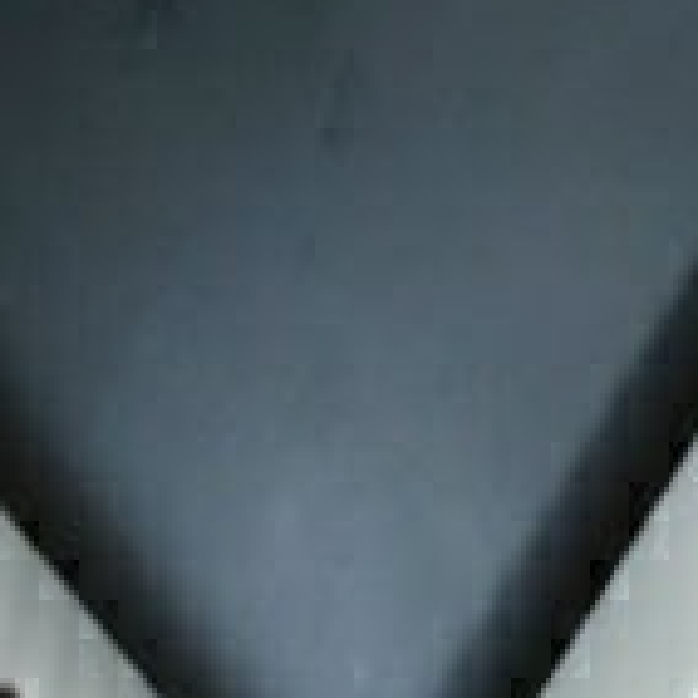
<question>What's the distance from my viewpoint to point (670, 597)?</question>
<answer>about 16.4 centimetres</answer>
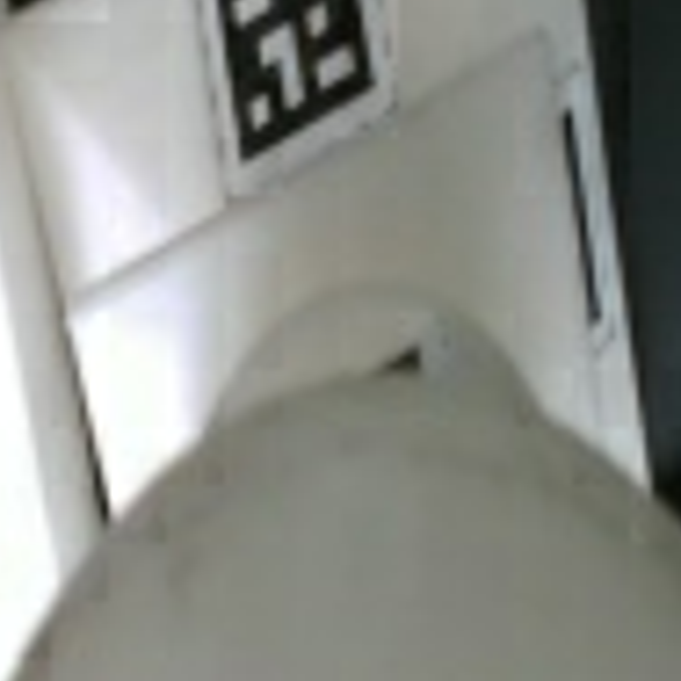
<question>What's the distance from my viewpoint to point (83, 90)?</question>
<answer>about 17.1 centimetres</answer>
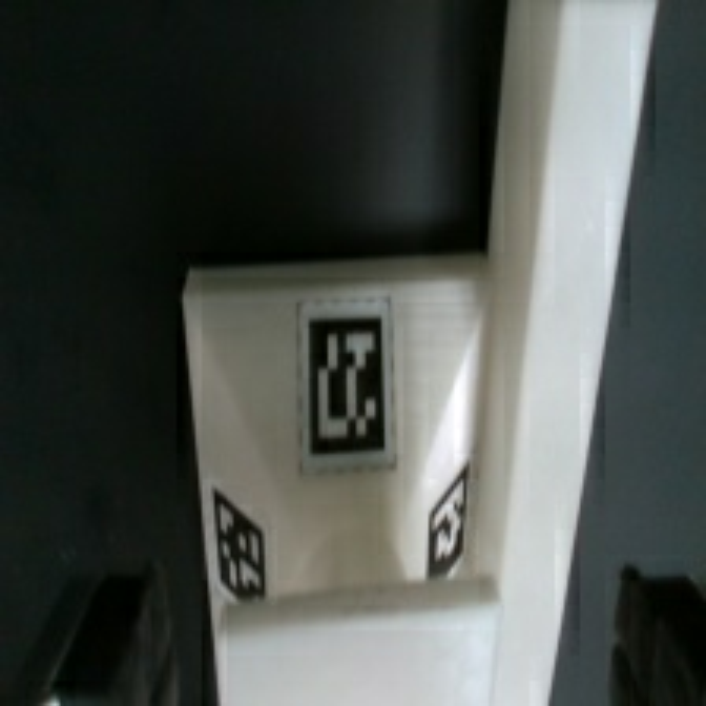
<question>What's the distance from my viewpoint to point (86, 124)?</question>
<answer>about 12.9 centimetres</answer>
